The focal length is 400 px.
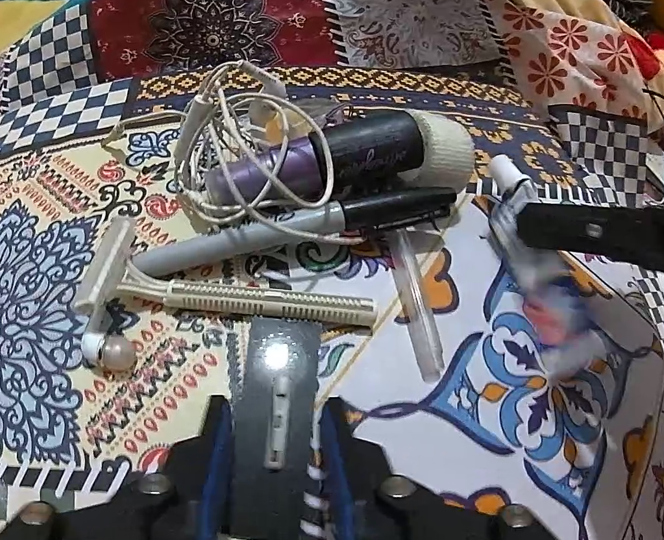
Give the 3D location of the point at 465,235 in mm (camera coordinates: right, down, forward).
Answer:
(62, -17, 176)

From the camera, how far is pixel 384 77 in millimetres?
245

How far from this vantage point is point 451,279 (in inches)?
6.35

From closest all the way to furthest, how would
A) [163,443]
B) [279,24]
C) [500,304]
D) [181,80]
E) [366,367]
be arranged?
[163,443] → [366,367] → [500,304] → [181,80] → [279,24]

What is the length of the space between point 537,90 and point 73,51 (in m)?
0.412

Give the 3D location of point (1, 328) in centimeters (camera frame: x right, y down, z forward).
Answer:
(-13.3, 2.1, 12.0)

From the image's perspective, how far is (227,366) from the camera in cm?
12.8

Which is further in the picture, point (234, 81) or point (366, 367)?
point (234, 81)

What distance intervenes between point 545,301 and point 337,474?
0.424ft

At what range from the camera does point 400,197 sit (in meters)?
0.152

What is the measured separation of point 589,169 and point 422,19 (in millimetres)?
201

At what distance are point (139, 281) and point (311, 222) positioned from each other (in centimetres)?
6.7

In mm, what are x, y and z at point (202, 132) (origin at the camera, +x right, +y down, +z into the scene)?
(-49, -55, 144)

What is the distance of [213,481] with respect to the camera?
3.09 inches

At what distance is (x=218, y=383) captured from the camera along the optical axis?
0.125 m

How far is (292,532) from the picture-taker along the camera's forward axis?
0.101 m

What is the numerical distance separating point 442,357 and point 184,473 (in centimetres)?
9.9

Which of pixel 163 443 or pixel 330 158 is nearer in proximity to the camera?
pixel 163 443

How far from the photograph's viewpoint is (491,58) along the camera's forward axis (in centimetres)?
31.5

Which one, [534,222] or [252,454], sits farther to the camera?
[534,222]

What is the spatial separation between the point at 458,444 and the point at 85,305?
0.442 feet

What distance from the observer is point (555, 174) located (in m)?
0.219

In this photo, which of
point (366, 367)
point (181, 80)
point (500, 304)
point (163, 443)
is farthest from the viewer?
point (181, 80)
